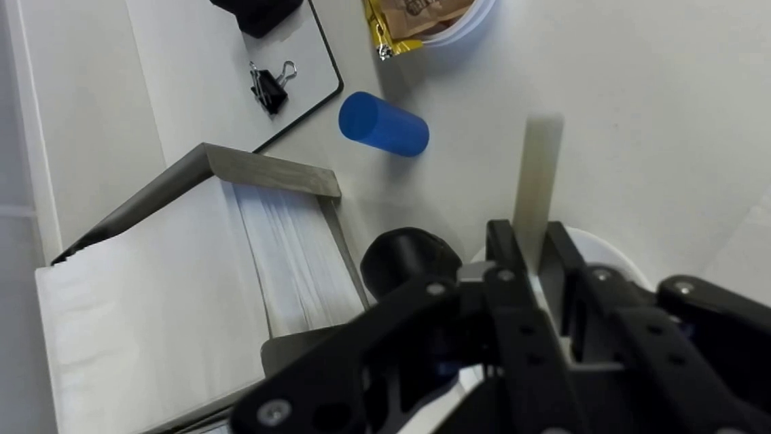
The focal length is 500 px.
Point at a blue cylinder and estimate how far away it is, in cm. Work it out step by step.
Location: (384, 124)
Edges: (376, 148), (391, 104)
Size in pixels = √((391 - 376)² + (148 - 104)²) = 46 px
Real size ≈ 2.9 cm
Depth = focal length × real size / size in pixels = 500 × 2.9 / 46 = 31.5 cm
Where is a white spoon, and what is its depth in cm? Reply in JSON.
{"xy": [536, 181], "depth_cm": 16.1}
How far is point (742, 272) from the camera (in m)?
0.248
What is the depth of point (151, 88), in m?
0.503
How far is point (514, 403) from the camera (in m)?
0.077
